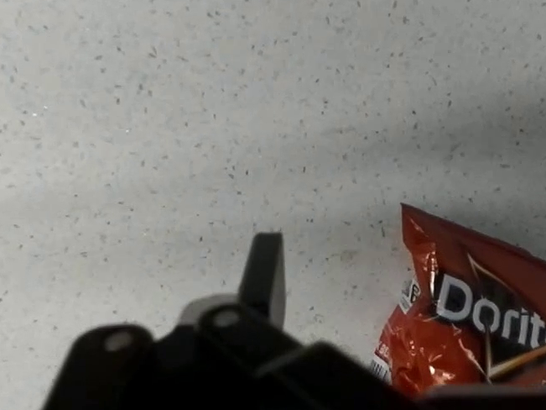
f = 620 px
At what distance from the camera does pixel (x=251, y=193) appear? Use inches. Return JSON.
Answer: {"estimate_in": 13.0}
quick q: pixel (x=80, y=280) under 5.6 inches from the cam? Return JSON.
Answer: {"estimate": false}
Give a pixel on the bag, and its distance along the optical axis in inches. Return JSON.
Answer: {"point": [486, 308], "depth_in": 11.4}
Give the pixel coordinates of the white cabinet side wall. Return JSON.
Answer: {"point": null}
